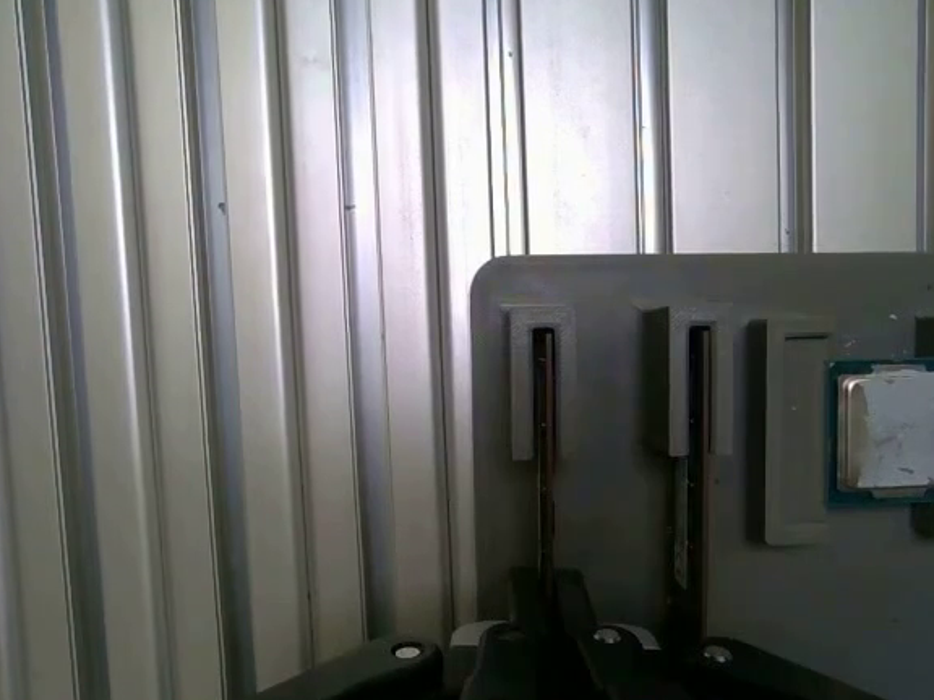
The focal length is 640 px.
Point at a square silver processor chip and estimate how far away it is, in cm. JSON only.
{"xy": [897, 412], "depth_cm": 15.7}
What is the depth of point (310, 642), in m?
0.176
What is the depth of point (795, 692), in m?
0.090
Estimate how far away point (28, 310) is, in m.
0.167
